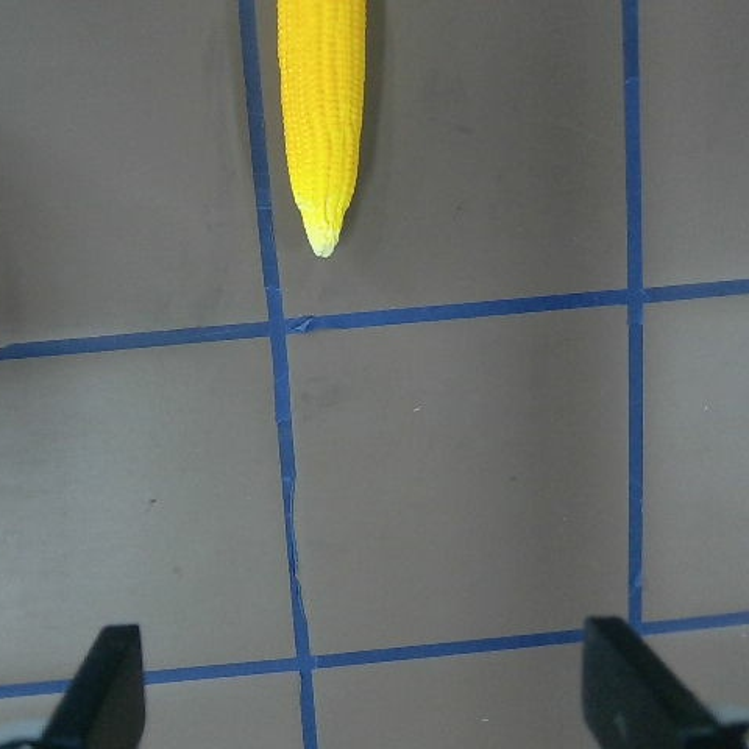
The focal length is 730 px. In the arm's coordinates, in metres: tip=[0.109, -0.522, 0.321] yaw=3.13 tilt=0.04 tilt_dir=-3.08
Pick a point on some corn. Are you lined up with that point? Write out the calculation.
Corn: at (320, 31)
Going straight down, the gripper lands at: (307, 416)
Gap right in the picture ≈ 0.009 m
Gap up in the picture ≈ 0.221 m
Picture right, in the arm's axes = (cos(yaw), sin(yaw)) = (cos(3.13), sin(3.13)) = (-1.000, 0.012)
Picture up, in the arm's axes = (-sin(yaw), cos(yaw)) = (-0.012, -1.000)
Move = gap right × picture right + gap up × picture up = 0.009 × (-1.000, 0.012) + 0.221 × (-0.012, -1.000) = (-0.012, -0.221) m
Target = tip + move = (0.109, -0.522) + (-0.012, -0.221) = (0.097, -0.743) m
Length of the move = √((-0.012)² + (-0.221)²) = 0.221 m
Lined up (within 0.02 m)? 0.221 ≥ 0.02, so no
